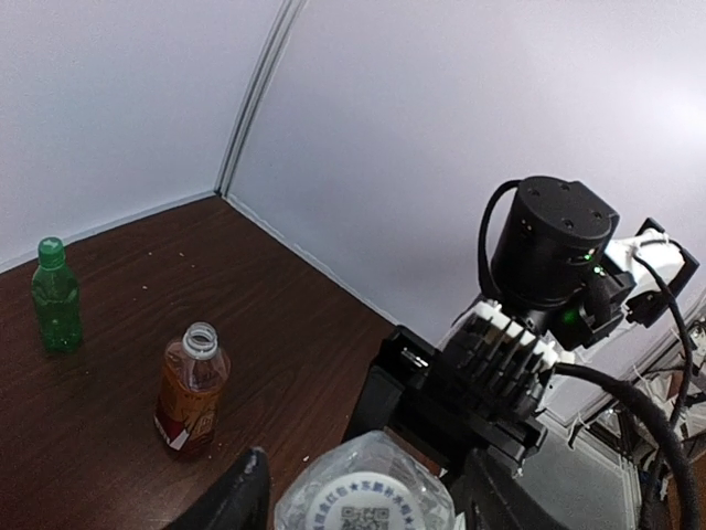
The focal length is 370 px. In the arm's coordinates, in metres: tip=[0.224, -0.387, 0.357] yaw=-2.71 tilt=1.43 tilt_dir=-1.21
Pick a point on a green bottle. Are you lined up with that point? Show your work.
Green bottle: pixel (55, 286)
Where the gripper would land if lowered straight down: below the picture
Gap right in the picture ≈ -0.273 m
Gap up in the picture ≈ 0.203 m
Picture right, in the arm's axes = (cos(yaw), sin(yaw)) = (cos(-2.71), sin(-2.71)) = (-0.908, -0.418)
Picture up, in the arm's axes = (-sin(yaw), cos(yaw)) = (0.418, -0.908)
Move = gap right * picture right + gap up * picture up = -0.273 * (-0.908, -0.418) + 0.203 * (0.418, -0.908) = (0.333, -0.070) m
New position = tip + move = (0.224, -0.387) + (0.333, -0.070) = (0.557, -0.457) m
Length of the move = sqrt(0.333^2 + (-0.070)^2) = 0.340 m
Lined up (within 0.02 m)? 0.340 >= 0.02, so no
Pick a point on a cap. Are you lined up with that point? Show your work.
Cap: pixel (52, 256)
Where the gripper would land if lowered straight down: below the picture
Gap right in the picture ≈ -0.278 m
Gap up in the picture ≈ 0.207 m
Picture right, in the arm's axes = (cos(yaw), sin(yaw)) = (cos(-2.71), sin(-2.71)) = (-0.908, -0.418)
Picture up, in the arm's axes = (-sin(yaw), cos(yaw)) = (0.418, -0.908)
Move = gap right * picture right + gap up * picture up = -0.278 * (-0.908, -0.418) + 0.207 * (0.418, -0.908) = (0.339, -0.072) m
New position = tip + move = (0.224, -0.387) + (0.339, -0.072) = (0.563, -0.459) m
Length of the move = sqrt(0.339^2 + (-0.072)^2) = 0.347 m
Lined up (within 0.02 m)? 0.347 >= 0.02, so no
